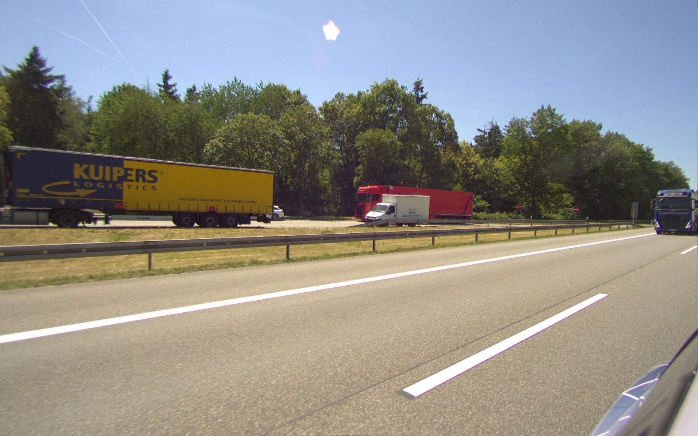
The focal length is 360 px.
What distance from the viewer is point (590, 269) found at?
9.61 metres

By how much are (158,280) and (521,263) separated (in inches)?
379

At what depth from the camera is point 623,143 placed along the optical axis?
7862cm

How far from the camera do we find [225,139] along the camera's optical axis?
4097 cm

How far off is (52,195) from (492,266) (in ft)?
69.1

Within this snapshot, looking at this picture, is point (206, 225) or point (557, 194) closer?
point (206, 225)

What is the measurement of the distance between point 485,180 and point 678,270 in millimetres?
67299

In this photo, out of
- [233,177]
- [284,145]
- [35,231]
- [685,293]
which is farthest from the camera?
[284,145]

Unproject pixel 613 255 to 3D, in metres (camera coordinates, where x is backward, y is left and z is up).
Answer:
(-12.99, -9.68, -1.44)

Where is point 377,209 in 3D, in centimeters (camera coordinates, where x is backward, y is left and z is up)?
(-3184, -290, 34)

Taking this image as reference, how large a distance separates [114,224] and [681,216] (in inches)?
1666

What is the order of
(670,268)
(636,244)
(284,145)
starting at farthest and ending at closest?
(284,145) > (636,244) > (670,268)

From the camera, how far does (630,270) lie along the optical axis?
9412mm

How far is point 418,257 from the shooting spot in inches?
468

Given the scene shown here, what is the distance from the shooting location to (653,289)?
23.5 ft

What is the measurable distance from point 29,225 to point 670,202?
46538mm

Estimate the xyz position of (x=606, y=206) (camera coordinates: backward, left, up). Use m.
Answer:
(-76.38, -55.57, 1.56)

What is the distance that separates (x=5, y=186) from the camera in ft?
62.3

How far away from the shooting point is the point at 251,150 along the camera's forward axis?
3724 centimetres

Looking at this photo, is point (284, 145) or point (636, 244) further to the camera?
point (284, 145)

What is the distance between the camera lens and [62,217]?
62.0 feet

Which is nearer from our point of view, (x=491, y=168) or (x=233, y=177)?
(x=233, y=177)

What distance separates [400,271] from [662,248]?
46.7 ft
